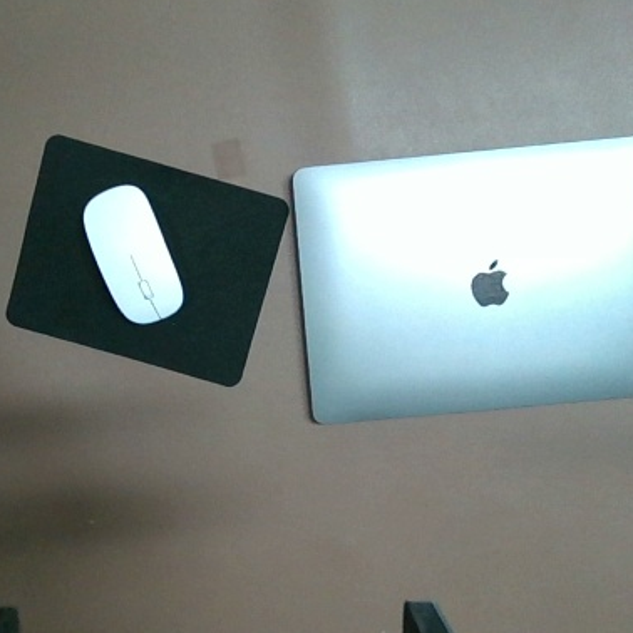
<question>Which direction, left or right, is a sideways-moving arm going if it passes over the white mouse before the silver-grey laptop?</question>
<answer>right</answer>
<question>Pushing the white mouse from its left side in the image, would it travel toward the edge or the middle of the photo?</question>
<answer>the middle</answer>
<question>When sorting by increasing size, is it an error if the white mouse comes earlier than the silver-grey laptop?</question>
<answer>no</answer>
